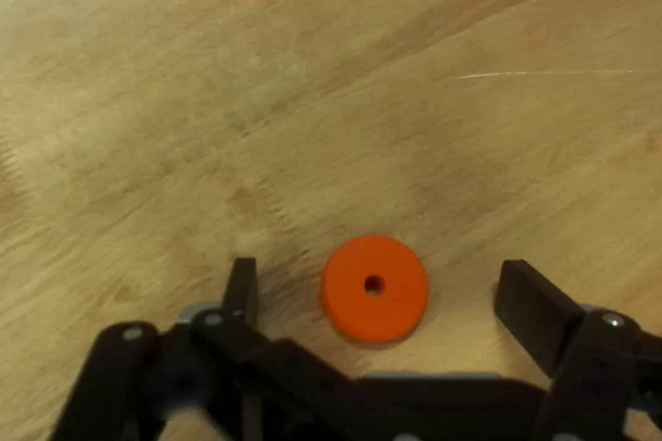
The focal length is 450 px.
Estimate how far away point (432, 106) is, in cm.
18.8
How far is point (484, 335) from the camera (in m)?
0.162
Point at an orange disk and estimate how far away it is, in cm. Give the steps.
Pixel: (374, 277)
Edge pixels: (320, 288), (428, 288)
Size in pixels = 428 - 320 = 108 px
Actual size: about 3.7 cm
Depth = focal length * actual size / size in pixels = 450 * 3.7 / 108 = 15.4 cm
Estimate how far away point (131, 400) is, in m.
0.086
